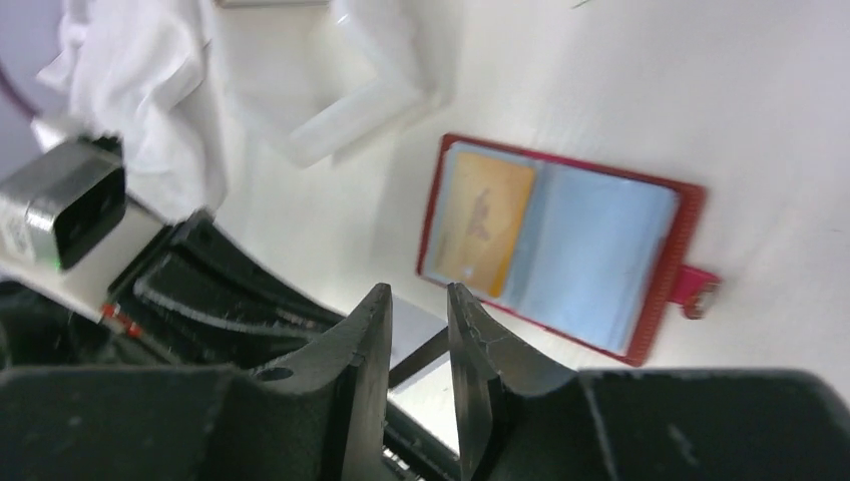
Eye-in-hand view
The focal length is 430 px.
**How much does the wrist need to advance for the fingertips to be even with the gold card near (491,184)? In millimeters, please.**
118 mm

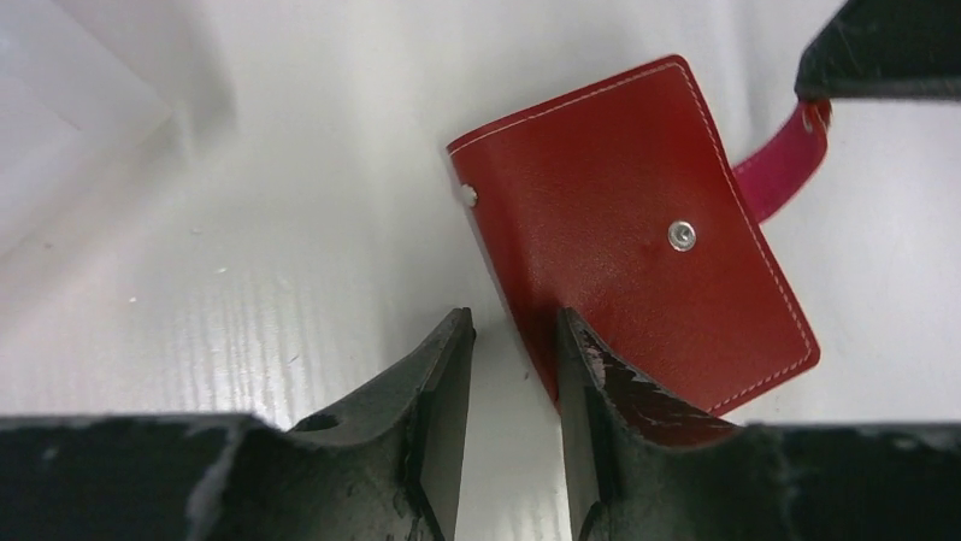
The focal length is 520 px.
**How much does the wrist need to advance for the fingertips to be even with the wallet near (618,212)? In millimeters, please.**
23 mm

